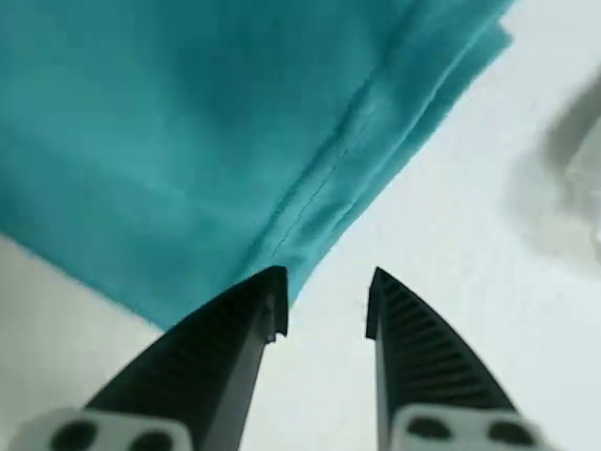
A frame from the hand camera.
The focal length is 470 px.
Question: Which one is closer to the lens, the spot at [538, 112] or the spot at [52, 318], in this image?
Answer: The spot at [538, 112]

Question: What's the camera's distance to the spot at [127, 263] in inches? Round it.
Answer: 7 inches

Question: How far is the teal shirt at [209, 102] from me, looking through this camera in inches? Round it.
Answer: 7 inches

